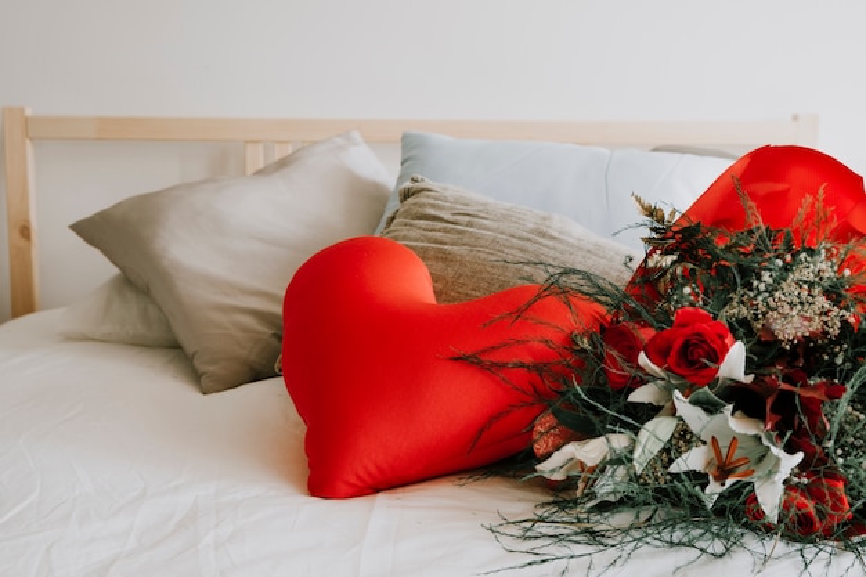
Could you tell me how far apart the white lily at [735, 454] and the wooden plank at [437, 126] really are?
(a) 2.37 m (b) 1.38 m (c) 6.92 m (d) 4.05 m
(b) 1.38 m

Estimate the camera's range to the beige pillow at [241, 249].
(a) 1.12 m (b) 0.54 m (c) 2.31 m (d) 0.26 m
(c) 2.31 m

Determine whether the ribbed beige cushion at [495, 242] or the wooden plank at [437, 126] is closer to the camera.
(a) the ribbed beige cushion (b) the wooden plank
(a) the ribbed beige cushion

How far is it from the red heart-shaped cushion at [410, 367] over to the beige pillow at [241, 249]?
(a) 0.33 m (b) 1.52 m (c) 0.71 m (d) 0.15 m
(c) 0.71 m

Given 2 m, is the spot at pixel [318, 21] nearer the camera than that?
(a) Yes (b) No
(b) No

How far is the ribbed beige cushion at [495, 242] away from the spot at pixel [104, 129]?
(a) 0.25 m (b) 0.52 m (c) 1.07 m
(c) 1.07 m

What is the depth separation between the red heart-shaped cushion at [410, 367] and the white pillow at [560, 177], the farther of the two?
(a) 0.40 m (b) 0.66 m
(b) 0.66 m

